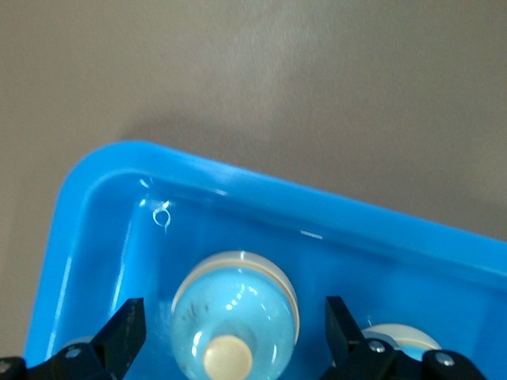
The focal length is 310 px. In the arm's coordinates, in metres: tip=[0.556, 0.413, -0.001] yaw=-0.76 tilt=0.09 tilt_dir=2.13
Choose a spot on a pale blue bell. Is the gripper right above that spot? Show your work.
Pale blue bell: at (235, 317)
Where the gripper would land: (235, 302)
Error right in the image ≈ 0.007 m
Error up in the image ≈ 0.015 m (measured parallel to the ground, though from here the point appears below the landing spot)
Image right, in the arm's axes = (cos(yaw), sin(yaw)) = (cos(-0.76), sin(-0.76)) = (0.725, -0.689)
Image up, in the arm's axes = (-sin(yaw), cos(yaw)) = (0.689, 0.725)
Move = error right × image right + error up × image up = 0.007 × (0.725, -0.689) + 0.015 × (0.689, 0.725) = (0.015, 0.006) m
New position = tip + move = (0.556, 0.413) + (0.015, 0.006) = (0.571, 0.419) m
Distance to move = √(0.015² + 0.006²) = 0.016 m
Lined up (within 0.02 m)? 0.016 < 0.02, so yes
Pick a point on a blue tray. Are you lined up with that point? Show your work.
Blue tray: at (95, 181)
Where the gripper would land: (235, 302)
Error right in the image ≈ -0.054 m
Error up in the image ≈ 0.067 m
Image right, in the arm's axes = (cos(yaw), sin(yaw)) = (cos(-0.76), sin(-0.76)) = (0.725, -0.689)
Image up, in the arm's axes = (-sin(yaw), cos(yaw)) = (0.689, 0.725)
Move = error right × image right + error up × image up = -0.054 × (0.725, -0.689) + 0.067 × (0.689, 0.725) = (0.007, 0.086) m
New position = tip + move = (0.556, 0.413) + (0.007, 0.086) = (0.563, 0.499) m
Distance to move = √(0.007² + 0.086²) = 0.086 m
Lined up (within 0.02 m)? 0.086 ≥ 0.02, so no
